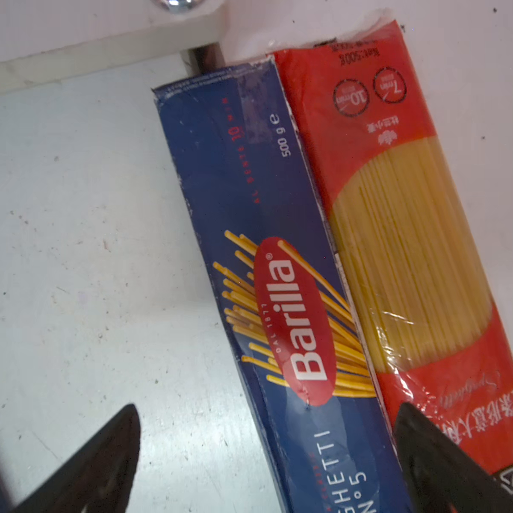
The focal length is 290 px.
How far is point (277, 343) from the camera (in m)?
0.148
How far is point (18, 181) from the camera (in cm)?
18.7
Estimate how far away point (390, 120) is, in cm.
16.2
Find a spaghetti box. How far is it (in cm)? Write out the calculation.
Pixel: (246, 178)
Edge pixels: (221, 319), (346, 281)
Size in the image = sqrt((346 - 221)^2 + (319 - 281)^2) = 131 px
Physical size: about 7.0 cm
Distance from the camera = focal length * physical size / size in the image = 290 * 7.0 / 131 = 15.5 cm
